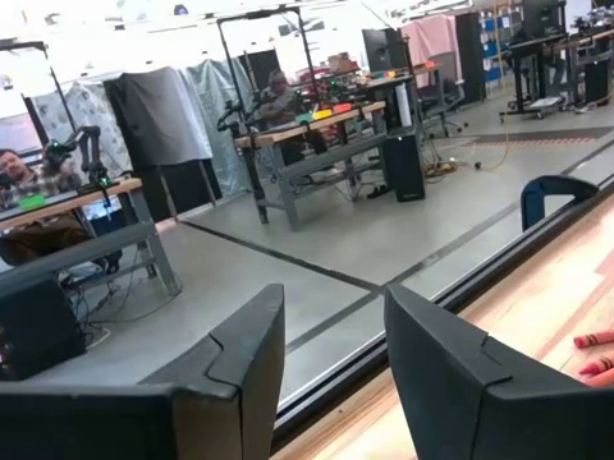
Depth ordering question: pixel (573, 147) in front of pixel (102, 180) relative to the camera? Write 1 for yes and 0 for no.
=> 0
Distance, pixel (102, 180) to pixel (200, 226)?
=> The distance of pixel (102, 180) from pixel (200, 226) is about 1.9m.
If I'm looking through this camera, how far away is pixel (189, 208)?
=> Seen from the camera, pixel (189, 208) lies at a depth of 5.4m.
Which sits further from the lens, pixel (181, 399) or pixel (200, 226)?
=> Between pixel (200, 226) and pixel (181, 399), the object deeper in the scene is pixel (200, 226).
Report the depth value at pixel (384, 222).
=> Measured from the camera, pixel (384, 222) is 3.4m away.
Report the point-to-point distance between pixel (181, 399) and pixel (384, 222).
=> The estimated distance from pixel (384, 222) to pixel (181, 399) is 3.4m.
